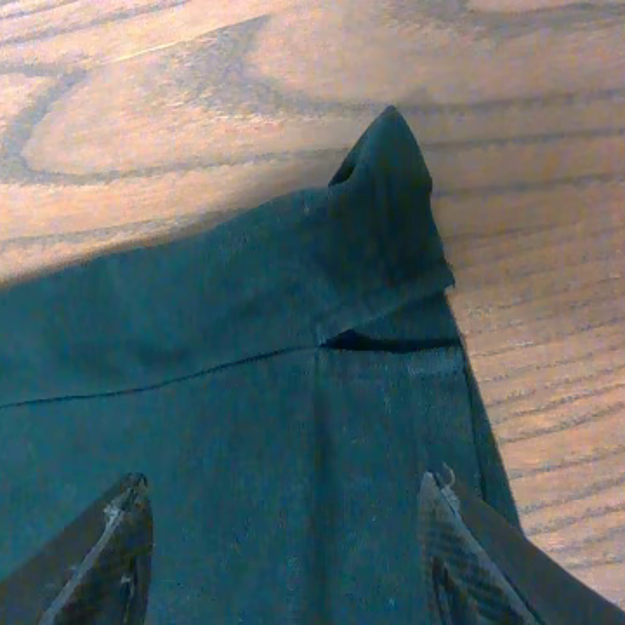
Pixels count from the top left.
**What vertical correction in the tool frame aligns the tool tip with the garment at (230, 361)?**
down by 0.028 m

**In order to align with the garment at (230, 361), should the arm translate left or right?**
left

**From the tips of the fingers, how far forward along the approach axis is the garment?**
0.101 m

